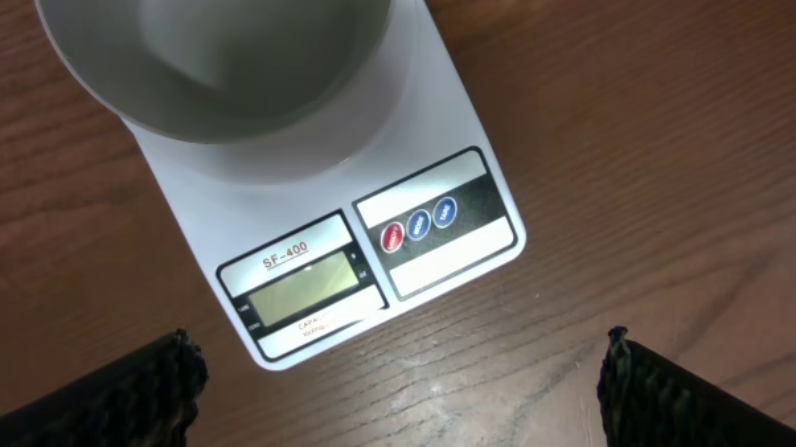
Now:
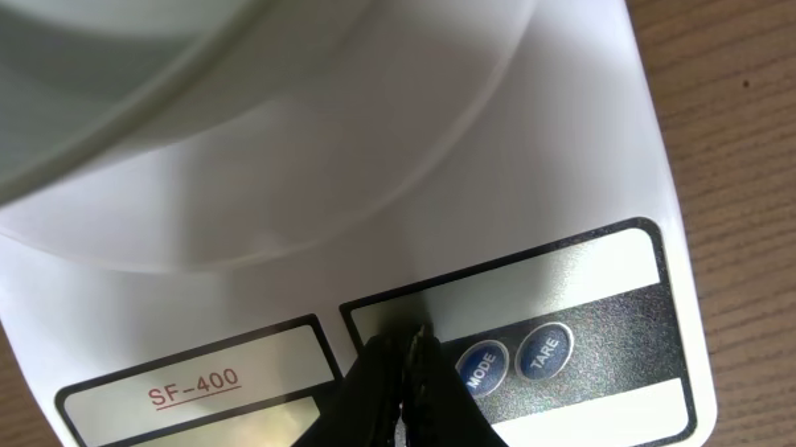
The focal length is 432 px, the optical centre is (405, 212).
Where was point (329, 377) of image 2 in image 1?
[350, 239]
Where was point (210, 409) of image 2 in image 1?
[294, 265]
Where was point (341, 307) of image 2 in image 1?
[352, 203]
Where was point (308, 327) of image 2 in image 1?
[338, 215]
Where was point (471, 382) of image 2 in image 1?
[415, 231]
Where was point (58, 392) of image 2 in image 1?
[217, 267]
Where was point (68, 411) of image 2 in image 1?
[222, 278]
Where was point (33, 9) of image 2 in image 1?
[221, 87]
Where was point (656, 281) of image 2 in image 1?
[485, 172]
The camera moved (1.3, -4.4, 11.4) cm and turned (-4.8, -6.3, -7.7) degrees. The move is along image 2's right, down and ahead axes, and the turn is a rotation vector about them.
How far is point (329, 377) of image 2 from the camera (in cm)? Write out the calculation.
Match in image 1: (350, 239)
Lens distortion: small
Without the rotation = (350, 239) rotated by (4.8, 6.3, 7.7) degrees = (397, 198)
Shift in y = 198 - 377 = -179 px
Pixels from centre = 198 - 212 = -14 px
Depth = (focal length × move down - pixels from centre × move ahead) / shift = (432 × (-4.4) - (-14) × 11.4) / (-179) = (-1900.8 - (-159.6)) / (-179) = -1741.2 / (-179) = 9.7 cm
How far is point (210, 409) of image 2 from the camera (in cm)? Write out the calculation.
Match in image 1: (294, 265)
Lens distortion: small
Without the rotation = (294, 265) rotated by (4.8, 6.3, 7.7) degrees = (340, 216)
Shift in y = 216 - 409 = -193 px
Pixels from centre = 216 - 212 = 4 px
Depth = (focal length × move down - pixels from centre × move ahead) / shift = (432 × (-4.4) - 4 × 11.4) / (-193) = (-1900.8 - 45.6) / (-193) = -1946.4 / (-193) = 10.1 cm
